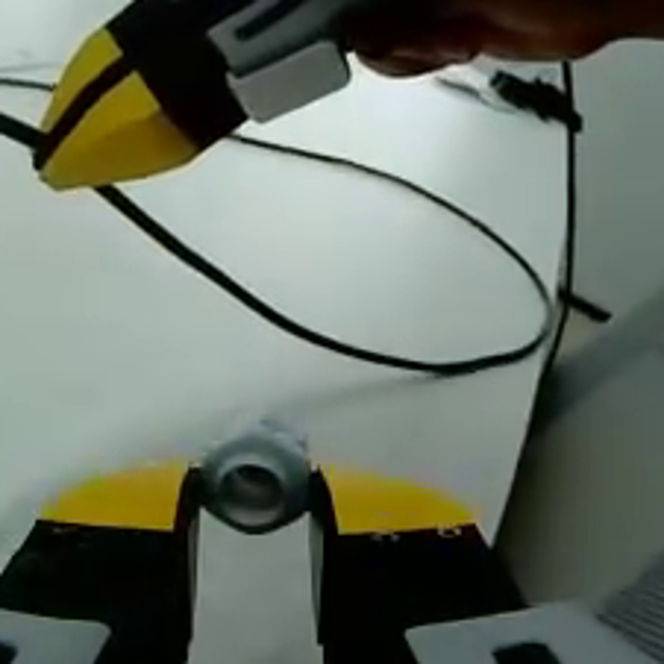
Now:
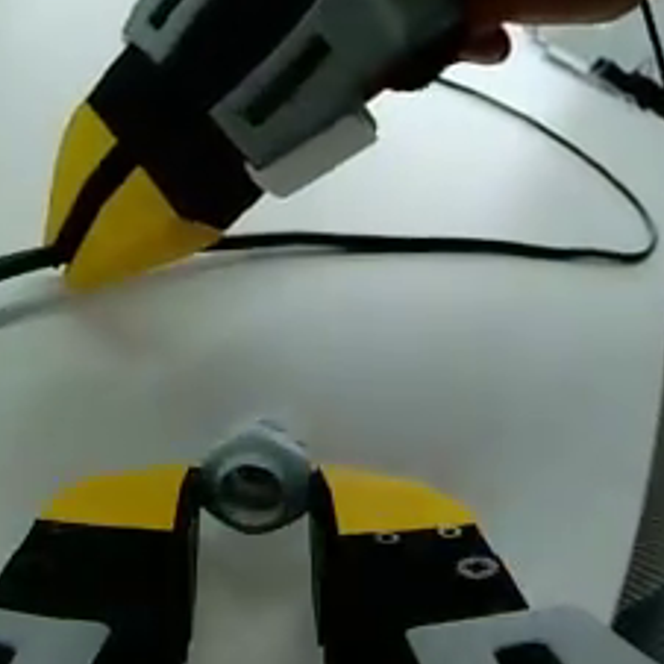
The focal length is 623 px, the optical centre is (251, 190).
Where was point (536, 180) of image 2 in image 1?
[394, 268]
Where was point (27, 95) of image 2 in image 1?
out of view
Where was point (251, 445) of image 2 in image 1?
on the gripper
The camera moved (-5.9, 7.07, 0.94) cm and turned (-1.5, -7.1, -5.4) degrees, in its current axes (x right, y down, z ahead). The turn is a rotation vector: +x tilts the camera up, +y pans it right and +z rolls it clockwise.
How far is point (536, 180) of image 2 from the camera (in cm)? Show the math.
Same point in image 1: (394, 268)
Lens distortion: too large to triangulate
Depth by eye ≈ 45.9 cm
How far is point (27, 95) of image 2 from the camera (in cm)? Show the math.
Same point in image 1: out of view, so can't triangulate
Depth by eye ≈ 28.7 cm
